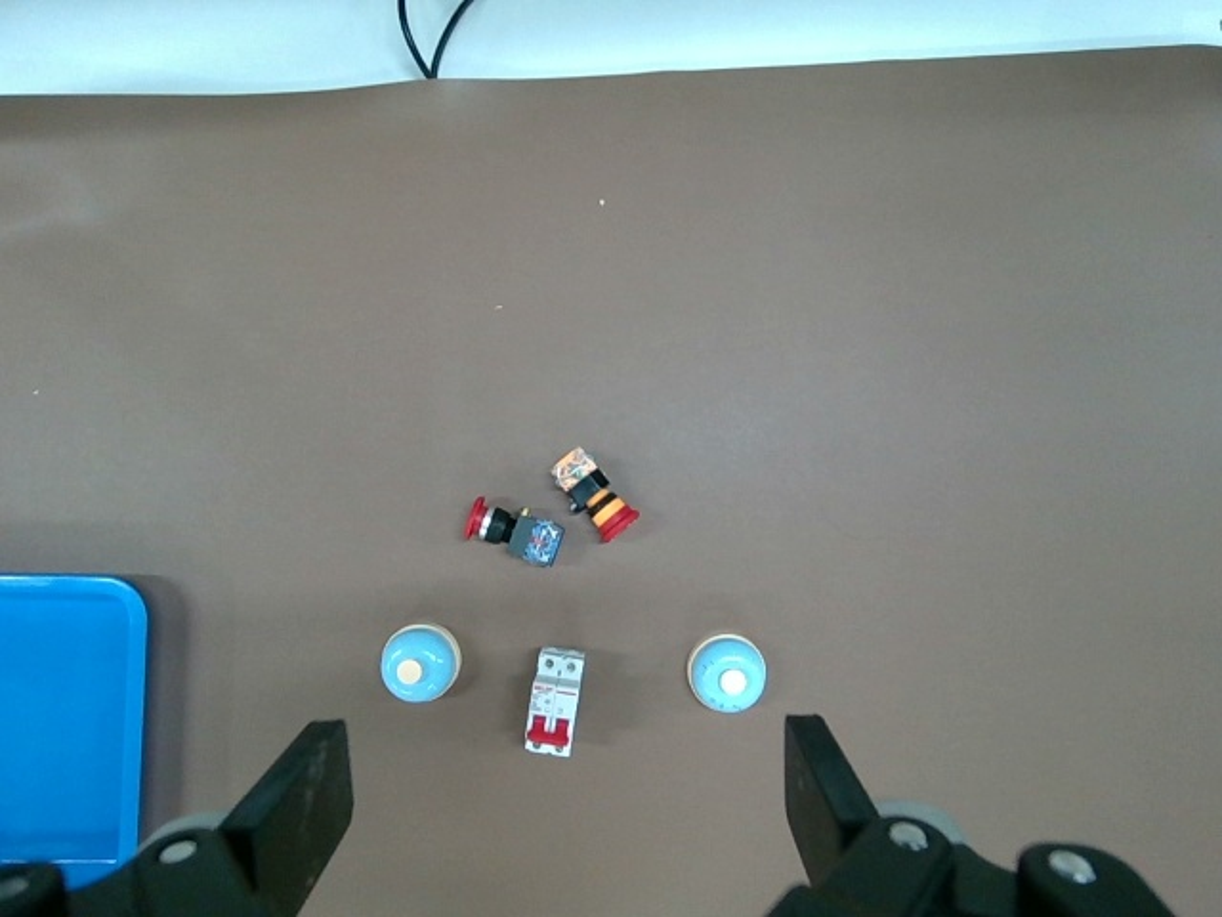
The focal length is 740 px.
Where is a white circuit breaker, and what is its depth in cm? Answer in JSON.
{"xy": [558, 679], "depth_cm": 57.2}
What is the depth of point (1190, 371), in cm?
63.4
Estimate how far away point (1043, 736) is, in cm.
62.0
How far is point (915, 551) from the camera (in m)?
0.628
